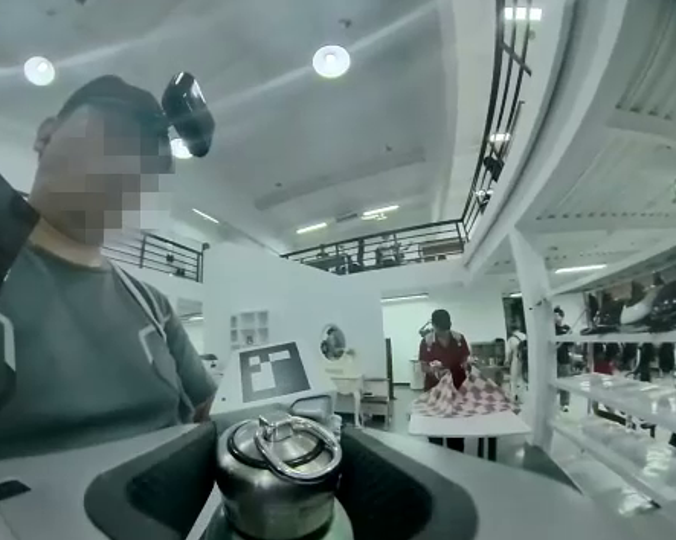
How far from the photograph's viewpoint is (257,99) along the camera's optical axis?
3563mm

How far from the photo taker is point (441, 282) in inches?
194.49

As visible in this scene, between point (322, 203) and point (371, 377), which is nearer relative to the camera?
point (371, 377)

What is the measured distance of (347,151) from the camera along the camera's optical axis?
5.216m

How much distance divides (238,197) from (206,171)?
1299mm

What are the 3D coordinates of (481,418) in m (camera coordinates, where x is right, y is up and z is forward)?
(0.972, -0.882, 1.235)

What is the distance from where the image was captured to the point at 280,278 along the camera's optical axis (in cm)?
431.0

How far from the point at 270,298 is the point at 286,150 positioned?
10.688 feet

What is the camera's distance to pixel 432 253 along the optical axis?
5.490 meters

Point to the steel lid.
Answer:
[276, 487]

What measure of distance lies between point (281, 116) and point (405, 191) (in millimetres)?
4137

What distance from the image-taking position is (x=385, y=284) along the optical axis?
17.099 feet

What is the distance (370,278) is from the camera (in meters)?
5.312

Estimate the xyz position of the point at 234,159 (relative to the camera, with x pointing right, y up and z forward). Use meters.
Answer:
(-2.196, 2.592, 4.735)

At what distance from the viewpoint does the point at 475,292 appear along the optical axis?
5.615 m

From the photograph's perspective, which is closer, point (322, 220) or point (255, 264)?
point (255, 264)

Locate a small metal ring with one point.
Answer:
(290,447)

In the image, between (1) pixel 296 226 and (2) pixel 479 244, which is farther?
(1) pixel 296 226

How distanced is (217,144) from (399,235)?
4.579 metres
